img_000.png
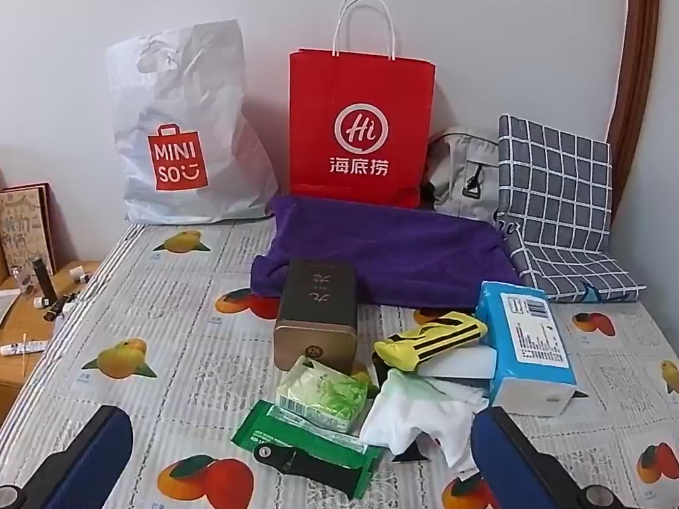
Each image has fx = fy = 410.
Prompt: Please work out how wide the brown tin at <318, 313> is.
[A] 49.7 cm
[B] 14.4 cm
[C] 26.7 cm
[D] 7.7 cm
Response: D

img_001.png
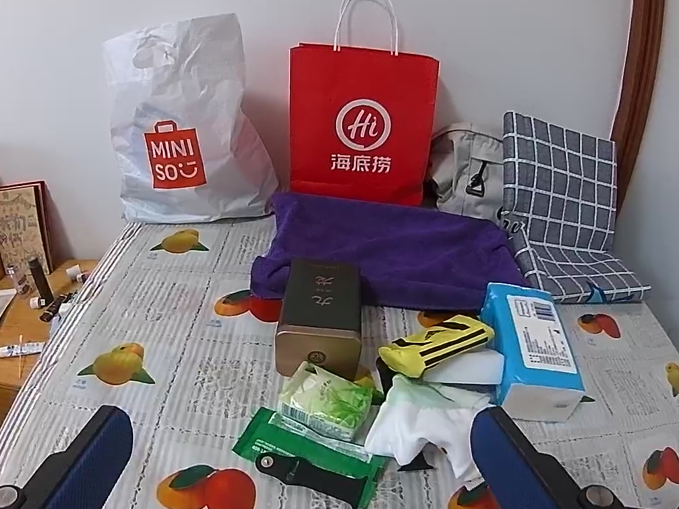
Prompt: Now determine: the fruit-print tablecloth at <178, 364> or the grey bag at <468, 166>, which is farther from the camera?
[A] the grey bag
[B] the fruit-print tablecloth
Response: A

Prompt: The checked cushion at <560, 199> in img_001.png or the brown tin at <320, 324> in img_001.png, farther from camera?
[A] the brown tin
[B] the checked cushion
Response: B

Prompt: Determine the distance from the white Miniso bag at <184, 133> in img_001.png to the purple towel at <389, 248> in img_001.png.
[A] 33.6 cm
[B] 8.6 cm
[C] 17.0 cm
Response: A

